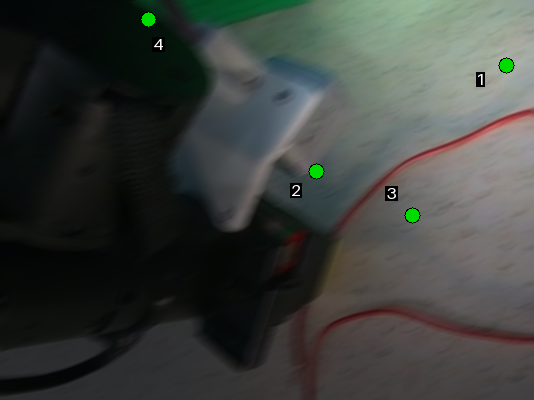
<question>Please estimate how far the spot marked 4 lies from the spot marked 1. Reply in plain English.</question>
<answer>Just about 0.214 meters.</answer>
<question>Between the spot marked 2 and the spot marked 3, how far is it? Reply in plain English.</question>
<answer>About 0.078 meters, straight-line.</answer>
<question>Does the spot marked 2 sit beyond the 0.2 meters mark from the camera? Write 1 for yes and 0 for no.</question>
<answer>1</answer>
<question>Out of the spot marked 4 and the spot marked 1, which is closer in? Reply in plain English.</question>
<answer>Pretty sure it's the spot marked 4.</answer>
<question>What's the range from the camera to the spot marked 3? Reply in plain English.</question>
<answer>The depth is 0.310 meters.</answer>
